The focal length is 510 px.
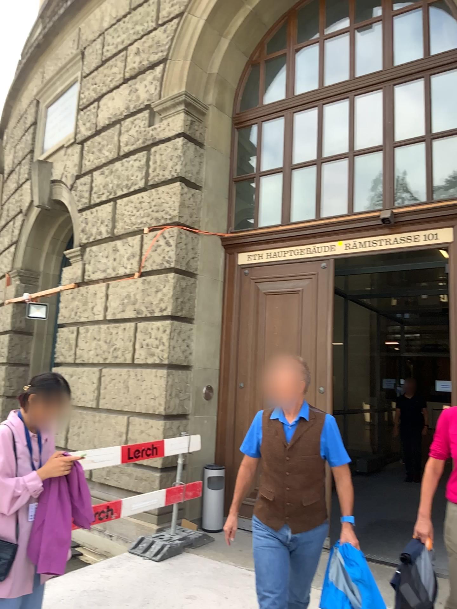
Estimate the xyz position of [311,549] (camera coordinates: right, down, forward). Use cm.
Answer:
(43, 130, 268)

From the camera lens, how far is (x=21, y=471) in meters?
2.23

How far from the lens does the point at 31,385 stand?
7.64ft

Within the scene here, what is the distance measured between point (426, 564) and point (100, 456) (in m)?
2.50

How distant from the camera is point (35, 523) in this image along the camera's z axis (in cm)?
218

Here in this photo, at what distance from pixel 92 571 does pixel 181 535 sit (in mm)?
981

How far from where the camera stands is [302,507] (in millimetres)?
2639

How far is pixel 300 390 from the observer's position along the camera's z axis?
272cm

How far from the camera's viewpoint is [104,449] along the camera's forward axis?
4168mm

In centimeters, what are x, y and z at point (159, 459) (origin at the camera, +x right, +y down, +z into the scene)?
(-62, 139, 450)

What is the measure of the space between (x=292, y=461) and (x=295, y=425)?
0.60 feet

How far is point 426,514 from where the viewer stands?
2764 mm

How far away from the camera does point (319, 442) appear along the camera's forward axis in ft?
8.79

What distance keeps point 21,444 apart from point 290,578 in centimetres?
150

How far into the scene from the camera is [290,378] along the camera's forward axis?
2.69 meters

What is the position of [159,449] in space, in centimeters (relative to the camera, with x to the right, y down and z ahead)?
(-62, 131, 451)
